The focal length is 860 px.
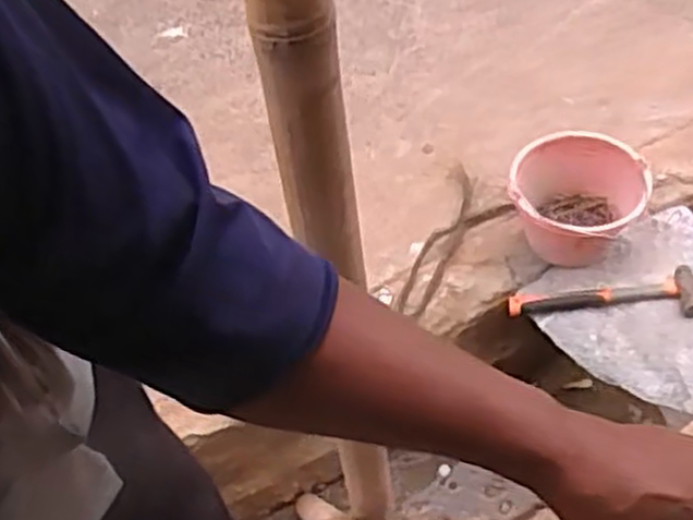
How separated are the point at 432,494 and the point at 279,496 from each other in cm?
32.3

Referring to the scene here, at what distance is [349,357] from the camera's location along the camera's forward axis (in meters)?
0.392

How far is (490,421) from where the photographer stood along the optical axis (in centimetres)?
39.9

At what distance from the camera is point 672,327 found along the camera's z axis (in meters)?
1.588

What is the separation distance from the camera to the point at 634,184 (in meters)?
1.693

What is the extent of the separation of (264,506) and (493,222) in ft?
2.506

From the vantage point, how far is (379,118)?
2.134 metres

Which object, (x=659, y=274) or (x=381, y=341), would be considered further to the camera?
(x=659, y=274)

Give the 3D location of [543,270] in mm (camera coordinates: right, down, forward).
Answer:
(396, 23, 1745)

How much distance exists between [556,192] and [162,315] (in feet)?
4.981

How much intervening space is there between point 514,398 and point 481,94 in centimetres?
186.3

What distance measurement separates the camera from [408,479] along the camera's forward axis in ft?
6.110

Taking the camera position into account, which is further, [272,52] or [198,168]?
[272,52]

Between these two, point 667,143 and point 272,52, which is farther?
point 667,143

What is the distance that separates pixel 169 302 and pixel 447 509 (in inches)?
60.67

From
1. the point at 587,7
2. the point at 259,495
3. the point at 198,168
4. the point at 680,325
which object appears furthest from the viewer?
the point at 587,7

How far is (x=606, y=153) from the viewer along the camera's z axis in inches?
67.80

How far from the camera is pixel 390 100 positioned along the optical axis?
217.7 centimetres

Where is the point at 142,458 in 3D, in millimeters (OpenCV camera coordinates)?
(-175, 170, 728)

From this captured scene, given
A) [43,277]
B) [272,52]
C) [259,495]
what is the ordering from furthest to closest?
[259,495], [272,52], [43,277]

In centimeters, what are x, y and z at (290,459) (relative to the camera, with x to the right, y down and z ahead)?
(-11.0, 39.1, 166.5)

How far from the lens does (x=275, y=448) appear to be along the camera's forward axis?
1641mm

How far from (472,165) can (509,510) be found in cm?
76.5
